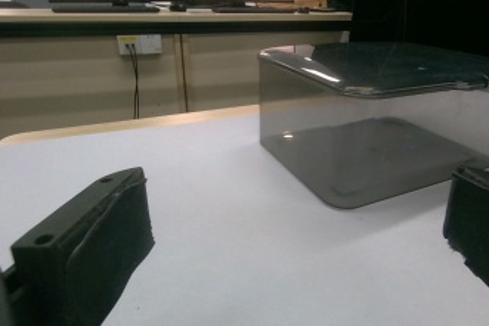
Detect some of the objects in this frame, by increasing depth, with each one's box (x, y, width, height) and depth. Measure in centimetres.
- black keyboard: [52, 6, 108, 7]; 129.5 cm
- white wall socket: [117, 34, 46, 22]; 131.3 cm

